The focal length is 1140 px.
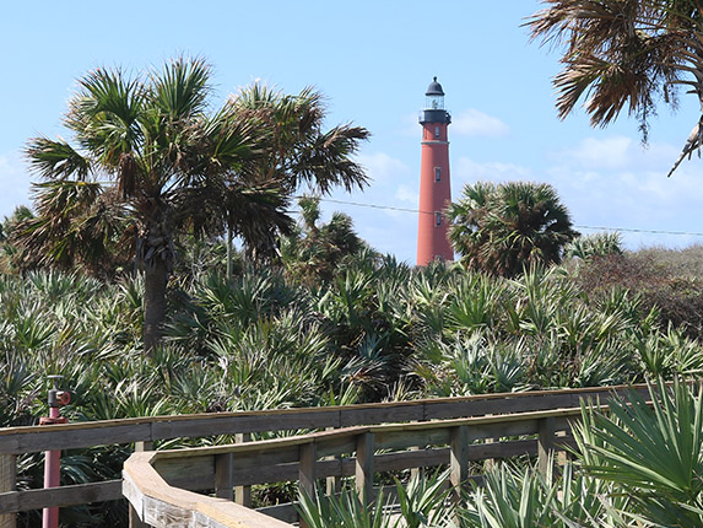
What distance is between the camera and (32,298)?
1771cm

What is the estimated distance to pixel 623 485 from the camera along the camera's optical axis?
4.60 metres

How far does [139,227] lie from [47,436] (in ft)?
31.6

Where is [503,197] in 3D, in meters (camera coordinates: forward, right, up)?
(27.64, 3.72, 1.64)

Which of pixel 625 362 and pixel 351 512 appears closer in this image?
pixel 351 512

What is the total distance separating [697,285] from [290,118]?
356 inches

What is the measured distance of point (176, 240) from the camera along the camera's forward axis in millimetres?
17221

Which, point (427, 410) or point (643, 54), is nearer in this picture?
point (427, 410)

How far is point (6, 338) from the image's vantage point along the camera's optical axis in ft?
45.8

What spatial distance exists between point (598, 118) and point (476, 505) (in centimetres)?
1192

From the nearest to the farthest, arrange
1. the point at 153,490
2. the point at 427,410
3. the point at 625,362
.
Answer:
the point at 153,490, the point at 427,410, the point at 625,362

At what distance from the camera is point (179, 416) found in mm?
8101

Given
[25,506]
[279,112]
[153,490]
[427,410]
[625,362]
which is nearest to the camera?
[153,490]

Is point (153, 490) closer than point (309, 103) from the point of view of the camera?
Yes

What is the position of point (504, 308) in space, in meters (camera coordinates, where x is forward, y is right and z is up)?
(15.88, 2.16, -0.63)

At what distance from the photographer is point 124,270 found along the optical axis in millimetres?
21821

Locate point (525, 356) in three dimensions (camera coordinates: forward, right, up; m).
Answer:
(13.78, 2.13, -1.14)

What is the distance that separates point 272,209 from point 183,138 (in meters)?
1.70

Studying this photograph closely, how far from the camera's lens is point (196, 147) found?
16.7 meters

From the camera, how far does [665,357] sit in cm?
1440

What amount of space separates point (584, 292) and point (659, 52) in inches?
295

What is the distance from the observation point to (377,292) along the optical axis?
1733 centimetres

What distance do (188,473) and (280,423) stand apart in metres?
2.83
